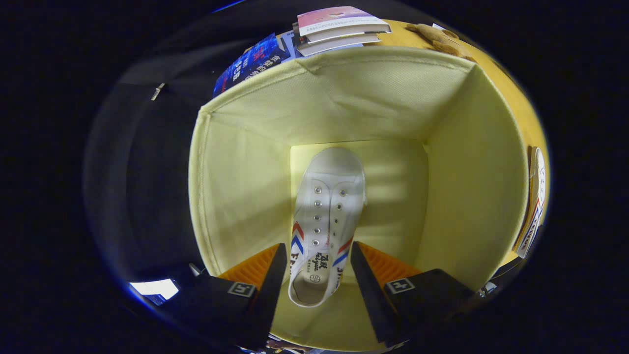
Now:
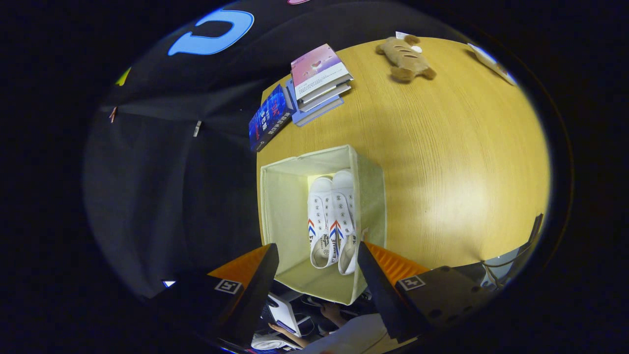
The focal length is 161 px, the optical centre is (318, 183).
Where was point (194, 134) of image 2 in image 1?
[153, 98]
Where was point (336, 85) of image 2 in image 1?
[364, 32]
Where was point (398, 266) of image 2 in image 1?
on the gripper
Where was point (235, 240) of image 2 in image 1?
[187, 232]
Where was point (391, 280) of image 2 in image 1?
on the gripper
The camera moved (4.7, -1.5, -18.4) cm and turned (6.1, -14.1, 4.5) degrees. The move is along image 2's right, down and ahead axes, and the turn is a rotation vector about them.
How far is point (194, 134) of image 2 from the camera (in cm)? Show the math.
In image 1: (153, 98)
Lens distortion: too large to triangulate
Depth ≈ 72.3 cm
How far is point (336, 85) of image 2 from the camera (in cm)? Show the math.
In image 1: (364, 32)
Lens distortion: too large to triangulate
Depth ≈ 33.2 cm
